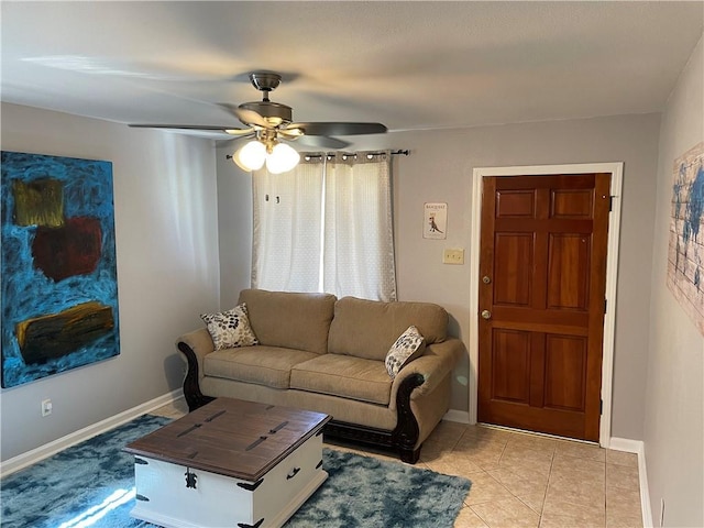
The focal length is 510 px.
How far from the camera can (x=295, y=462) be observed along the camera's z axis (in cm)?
290

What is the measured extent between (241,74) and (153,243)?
2301 mm

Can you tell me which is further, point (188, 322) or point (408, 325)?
point (188, 322)

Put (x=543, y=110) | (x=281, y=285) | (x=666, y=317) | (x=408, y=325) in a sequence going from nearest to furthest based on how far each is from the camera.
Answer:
(x=666, y=317) → (x=543, y=110) → (x=408, y=325) → (x=281, y=285)

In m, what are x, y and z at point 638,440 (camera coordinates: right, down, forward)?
(2.04, 1.26, 3.64)

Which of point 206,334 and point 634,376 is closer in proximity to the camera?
point 634,376

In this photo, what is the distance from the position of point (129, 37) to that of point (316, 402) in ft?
8.55

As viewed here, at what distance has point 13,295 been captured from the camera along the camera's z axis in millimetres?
3299

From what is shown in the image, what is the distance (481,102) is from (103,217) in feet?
9.33

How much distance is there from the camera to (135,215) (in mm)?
4195

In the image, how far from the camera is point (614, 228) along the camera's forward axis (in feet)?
11.8

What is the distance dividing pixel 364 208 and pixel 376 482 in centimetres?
218

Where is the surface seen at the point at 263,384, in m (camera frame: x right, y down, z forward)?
(-0.67, 0.91, 3.88)

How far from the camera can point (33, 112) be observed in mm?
3398

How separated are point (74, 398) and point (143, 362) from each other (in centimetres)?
66

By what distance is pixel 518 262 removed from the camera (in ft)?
12.8

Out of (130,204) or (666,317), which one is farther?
(130,204)

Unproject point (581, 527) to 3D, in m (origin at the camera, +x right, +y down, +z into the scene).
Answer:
(1.24, 1.43, 2.77)

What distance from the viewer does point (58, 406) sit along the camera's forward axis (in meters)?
3.67

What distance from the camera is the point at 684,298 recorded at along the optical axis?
1.96 metres

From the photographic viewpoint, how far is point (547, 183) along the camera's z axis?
12.3 feet

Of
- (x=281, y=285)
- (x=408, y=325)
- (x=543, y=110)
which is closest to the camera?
(x=543, y=110)

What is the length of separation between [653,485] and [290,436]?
6.47ft
